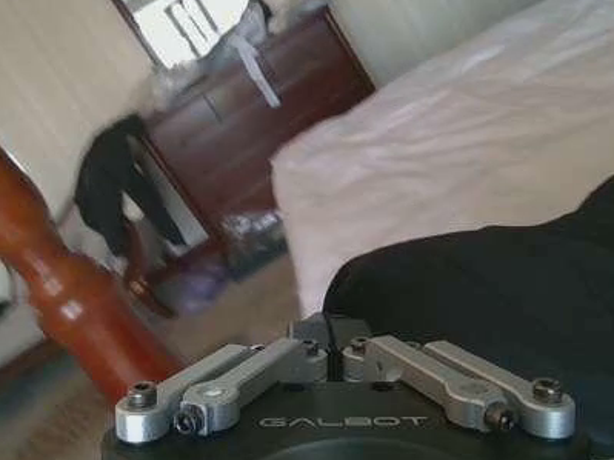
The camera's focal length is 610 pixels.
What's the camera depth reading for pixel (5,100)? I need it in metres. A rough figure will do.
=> roughly 3.4m
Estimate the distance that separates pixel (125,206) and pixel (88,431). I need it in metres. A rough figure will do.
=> roughly 1.0m
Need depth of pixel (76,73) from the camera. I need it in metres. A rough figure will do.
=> roughly 3.4m
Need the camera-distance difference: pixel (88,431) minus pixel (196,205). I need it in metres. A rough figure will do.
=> roughly -0.7m
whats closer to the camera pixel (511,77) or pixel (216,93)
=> pixel (511,77)
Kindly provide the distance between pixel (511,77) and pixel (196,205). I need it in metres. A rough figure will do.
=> roughly 2.3m
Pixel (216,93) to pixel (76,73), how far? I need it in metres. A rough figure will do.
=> roughly 1.0m
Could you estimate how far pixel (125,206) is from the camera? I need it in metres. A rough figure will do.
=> roughly 2.8m
